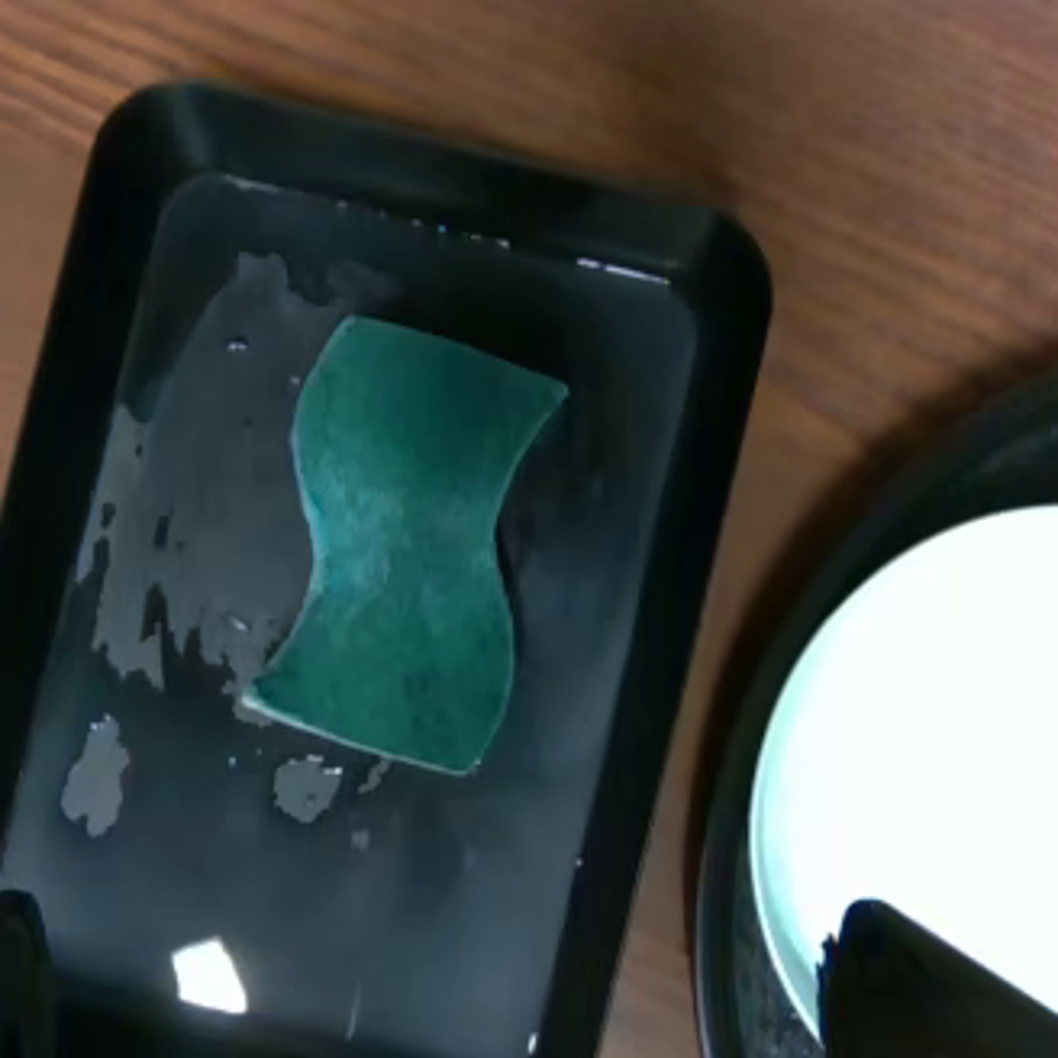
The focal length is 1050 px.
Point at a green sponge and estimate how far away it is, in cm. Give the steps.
Location: (420, 414)
Edges: (365, 750), (442, 341)
Apparent span = √((442 - 365)² + (750 - 341)²) = 416 px
True span ≈ 11.3 cm
Depth = focal length · true span / apparent span = 1050 · 11.3 / 416 = 28.5 cm
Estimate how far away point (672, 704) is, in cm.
28.4
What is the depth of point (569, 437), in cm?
31.6
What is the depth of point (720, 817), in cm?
29.6
